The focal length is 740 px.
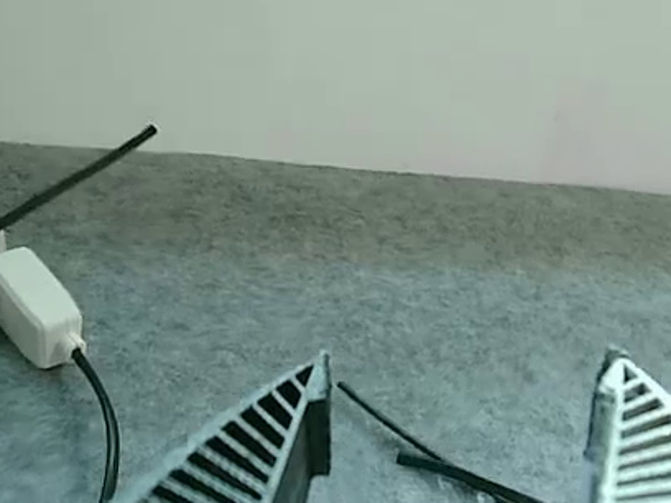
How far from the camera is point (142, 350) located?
340 millimetres

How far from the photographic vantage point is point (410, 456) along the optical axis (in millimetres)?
318

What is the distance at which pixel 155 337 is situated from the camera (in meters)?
0.349

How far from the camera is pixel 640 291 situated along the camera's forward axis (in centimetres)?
48.6

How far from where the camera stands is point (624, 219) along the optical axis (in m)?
0.571

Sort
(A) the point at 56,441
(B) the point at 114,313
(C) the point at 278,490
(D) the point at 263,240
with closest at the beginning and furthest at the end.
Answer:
(C) the point at 278,490, (A) the point at 56,441, (B) the point at 114,313, (D) the point at 263,240

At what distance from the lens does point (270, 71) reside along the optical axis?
475 millimetres

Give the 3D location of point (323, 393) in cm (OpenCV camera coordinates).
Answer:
(-0.2, 2.3, 11.9)

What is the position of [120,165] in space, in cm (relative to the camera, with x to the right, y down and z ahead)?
(-13.1, -5.3, 46.5)

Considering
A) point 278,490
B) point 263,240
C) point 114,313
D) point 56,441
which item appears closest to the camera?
point 278,490

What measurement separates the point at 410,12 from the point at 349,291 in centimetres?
19.6

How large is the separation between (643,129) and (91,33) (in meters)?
0.431

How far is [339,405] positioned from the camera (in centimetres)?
33.9

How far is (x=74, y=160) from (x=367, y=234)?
0.181m

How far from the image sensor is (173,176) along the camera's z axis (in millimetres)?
468

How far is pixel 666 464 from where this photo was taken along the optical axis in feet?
0.296

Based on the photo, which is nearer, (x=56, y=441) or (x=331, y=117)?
(x=56, y=441)

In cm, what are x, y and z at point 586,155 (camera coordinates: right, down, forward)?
(20.6, -7.9, 60.4)

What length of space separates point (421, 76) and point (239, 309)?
0.750 feet

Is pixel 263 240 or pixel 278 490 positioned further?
pixel 263 240

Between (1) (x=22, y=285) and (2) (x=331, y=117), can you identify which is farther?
(2) (x=331, y=117)

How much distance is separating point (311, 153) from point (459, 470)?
0.269m

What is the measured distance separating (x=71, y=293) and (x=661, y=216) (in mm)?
458
